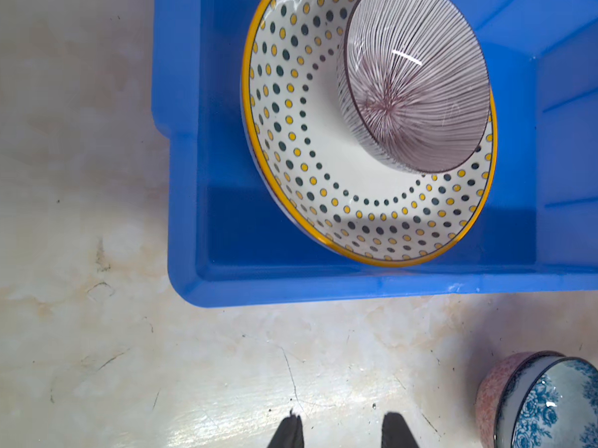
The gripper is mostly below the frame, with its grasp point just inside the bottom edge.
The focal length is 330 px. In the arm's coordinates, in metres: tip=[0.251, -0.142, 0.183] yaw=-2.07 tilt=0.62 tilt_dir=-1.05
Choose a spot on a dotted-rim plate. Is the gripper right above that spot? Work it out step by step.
Dotted-rim plate: pixel (322, 170)
Spot straight below the gripper: (254, 331)
Offset right in the image ≈ 0.042 m
Offset up in the image ≈ 0.111 m
Image right, in the arm's axes = (cos(yaw), sin(yaw)) = (cos(-2.07), sin(-2.07)) = (-0.479, -0.878)
Image up, in the arm's axes = (-sin(yaw), cos(yaw)) = (0.878, -0.479)
Move = offset right * image right + offset up * image up = 0.042 * (-0.479, -0.878) + 0.111 * (0.878, -0.479) = (0.077, -0.090) m
Target = tip + move = (0.251, -0.142) + (0.077, -0.090) = (0.328, -0.232) m
Length of the move = sqrt(0.077^2 + (-0.090)^2) = 0.118 m
Lined up (within 0.02 m)? 0.118 >= 0.02, so no
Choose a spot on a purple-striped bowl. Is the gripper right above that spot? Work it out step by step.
Purple-striped bowl: pixel (414, 83)
Spot straight below the gripper: (254, 331)
Offset right in the image ≈ 0.110 m
Offset up in the image ≈ 0.176 m
Image right, in the arm's axes = (cos(yaw), sin(yaw)) = (cos(-2.07), sin(-2.07)) = (-0.479, -0.878)
Image up, in the arm's axes = (-sin(yaw), cos(yaw)) = (0.878, -0.479)
Move = offset right * image right + offset up * image up = 0.110 * (-0.479, -0.878) + 0.176 * (0.878, -0.479) = (0.102, -0.181) m
Target = tip + move = (0.251, -0.142) + (0.102, -0.181) = (0.353, -0.323) m
Length of the move = sqrt(0.102^2 + (-0.181)^2) = 0.208 m
Lined up (within 0.02 m)? 0.208 >= 0.02, so no
